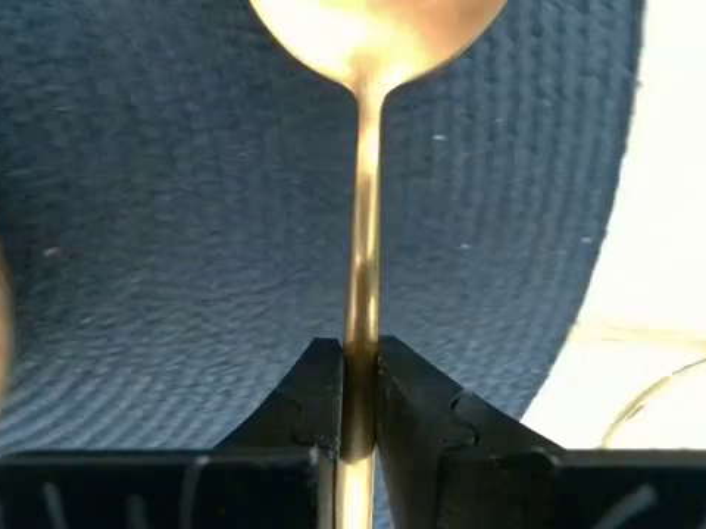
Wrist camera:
Which object has the greater depth, the gold spoon @ x=366, y=88 or the surface at x=240, y=334?
=> the surface at x=240, y=334
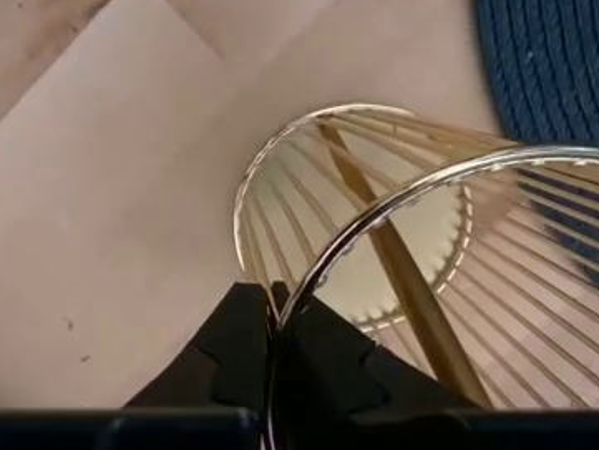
Which object has the greater depth, the surface at x=349, y=19 or the surface at x=533, y=241?
=> the surface at x=533, y=241
